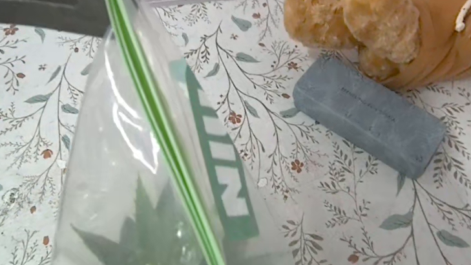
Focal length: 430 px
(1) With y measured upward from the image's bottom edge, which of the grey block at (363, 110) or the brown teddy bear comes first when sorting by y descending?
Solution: The brown teddy bear.
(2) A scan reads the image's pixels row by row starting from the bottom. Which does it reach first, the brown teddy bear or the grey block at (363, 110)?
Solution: The grey block.
